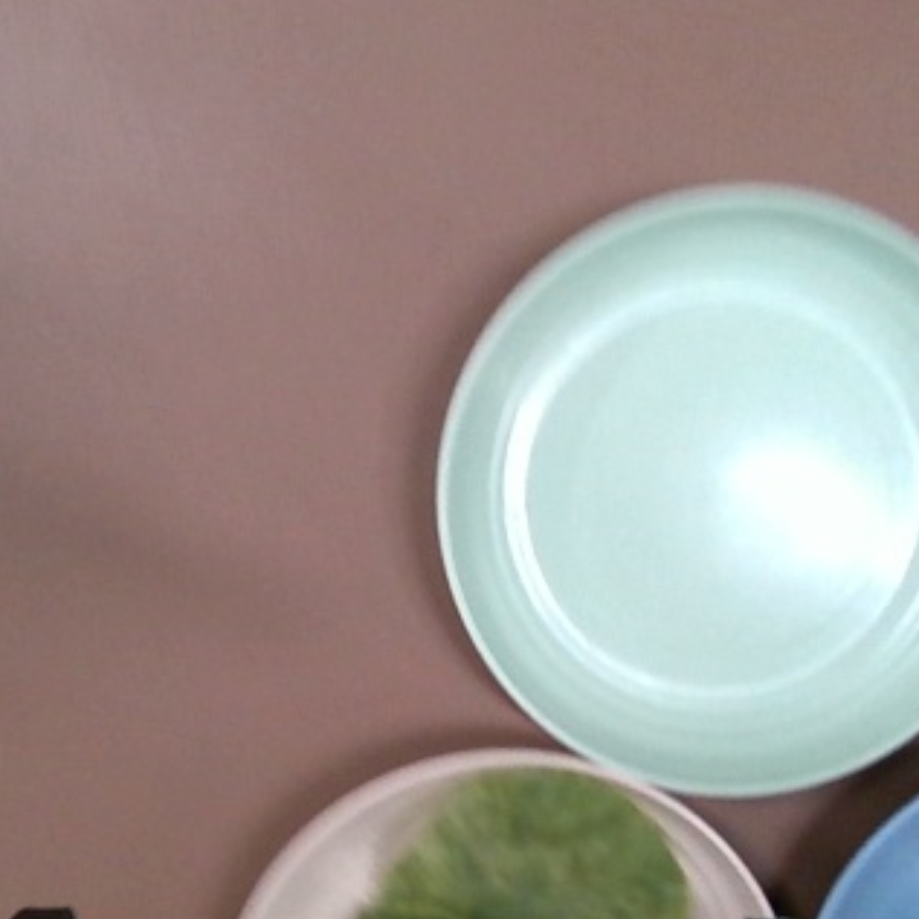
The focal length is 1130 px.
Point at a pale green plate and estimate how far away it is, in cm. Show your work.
Location: (740, 494)
Opposite edges: (739, 186), (739, 795)
Apparent size = 795 - 186 = 609 px
Actual size ≈ 20.0 cm
Depth = focal length · actual size / apparent size = 1130 · 20.0 / 609 = 37.1 cm
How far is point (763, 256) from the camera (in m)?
0.370
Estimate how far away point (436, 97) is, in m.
0.376
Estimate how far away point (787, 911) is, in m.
0.407
